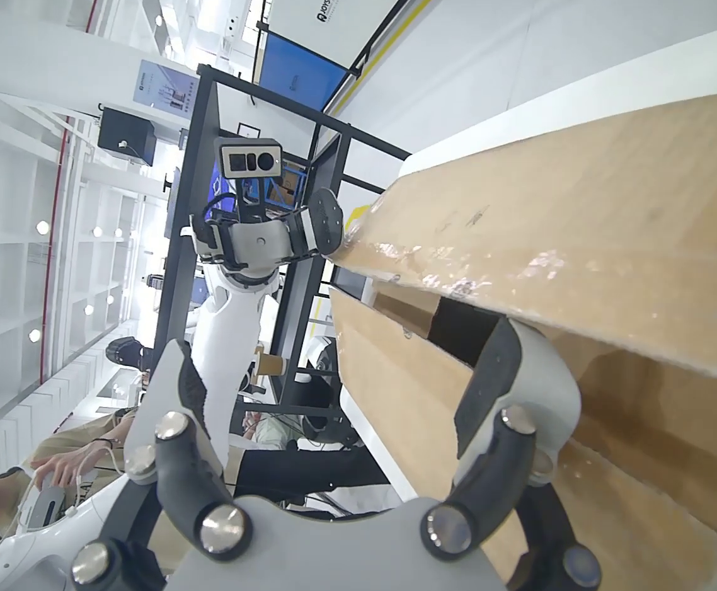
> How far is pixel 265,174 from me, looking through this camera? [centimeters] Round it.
Somewhere near 32 cm.
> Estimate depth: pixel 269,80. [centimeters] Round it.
The camera is 303 cm from pixel 269,80.
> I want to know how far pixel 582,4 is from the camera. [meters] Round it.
Approximately 1.02 m.
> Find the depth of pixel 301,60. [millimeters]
2747 mm, roughly.
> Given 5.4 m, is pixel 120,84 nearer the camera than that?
yes
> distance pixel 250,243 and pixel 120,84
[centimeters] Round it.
Straight line: 369 cm.
